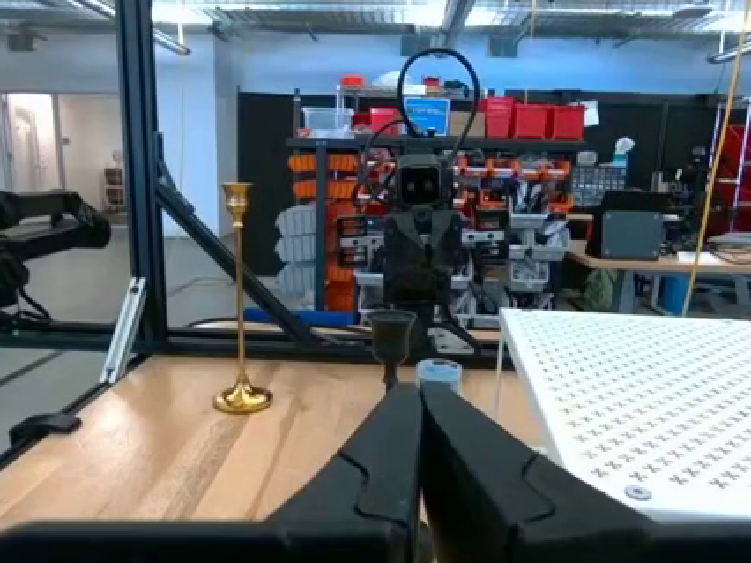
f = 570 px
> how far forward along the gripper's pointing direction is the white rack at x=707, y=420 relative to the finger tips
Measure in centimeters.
About 15.9 centimetres.
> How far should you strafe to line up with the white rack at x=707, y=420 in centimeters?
16.8 centimetres right.
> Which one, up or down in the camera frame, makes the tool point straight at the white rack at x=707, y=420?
Down.
